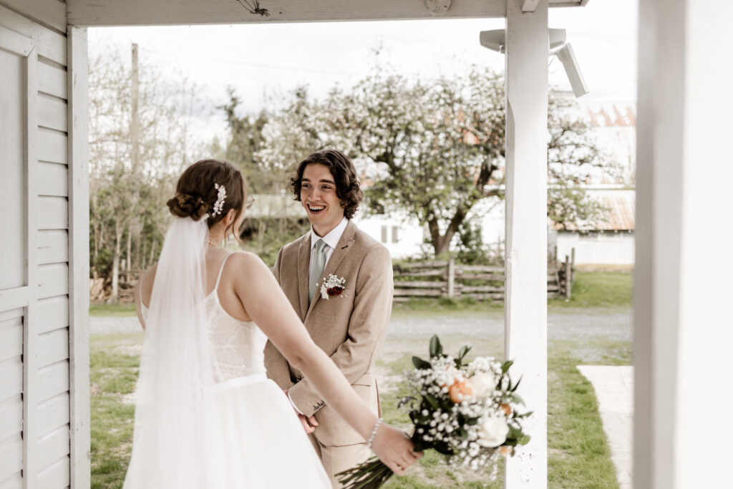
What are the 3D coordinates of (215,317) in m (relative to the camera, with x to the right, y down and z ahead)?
(-0.47, 0.23, 2.10)

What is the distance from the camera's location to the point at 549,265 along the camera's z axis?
10.7 m

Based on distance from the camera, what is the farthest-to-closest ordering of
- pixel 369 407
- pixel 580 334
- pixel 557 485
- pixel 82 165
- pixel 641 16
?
pixel 580 334, pixel 557 485, pixel 82 165, pixel 369 407, pixel 641 16

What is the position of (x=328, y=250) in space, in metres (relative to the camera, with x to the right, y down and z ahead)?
(-0.17, 0.03, 3.06)

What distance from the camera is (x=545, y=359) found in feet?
10.0

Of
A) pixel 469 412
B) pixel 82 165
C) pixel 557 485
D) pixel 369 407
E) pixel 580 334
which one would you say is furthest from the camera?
pixel 580 334

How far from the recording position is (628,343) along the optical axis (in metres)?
9.16

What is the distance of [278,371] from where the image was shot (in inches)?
116

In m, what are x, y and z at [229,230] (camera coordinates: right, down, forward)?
(-0.46, -0.05, 2.24)

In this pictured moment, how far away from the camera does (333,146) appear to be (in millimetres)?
10805

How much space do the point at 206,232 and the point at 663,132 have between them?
1382 millimetres

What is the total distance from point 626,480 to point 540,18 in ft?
13.7

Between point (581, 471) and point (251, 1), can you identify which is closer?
point (251, 1)

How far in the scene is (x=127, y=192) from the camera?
34.5ft

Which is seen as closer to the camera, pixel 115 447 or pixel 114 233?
pixel 115 447

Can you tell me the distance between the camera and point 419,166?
422 inches

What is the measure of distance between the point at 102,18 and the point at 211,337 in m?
2.05

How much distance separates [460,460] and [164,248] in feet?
3.62

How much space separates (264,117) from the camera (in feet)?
36.5

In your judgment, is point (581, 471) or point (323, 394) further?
point (581, 471)

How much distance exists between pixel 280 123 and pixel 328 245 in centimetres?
825

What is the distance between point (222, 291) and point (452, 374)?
0.74 metres

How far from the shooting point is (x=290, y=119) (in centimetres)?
1098
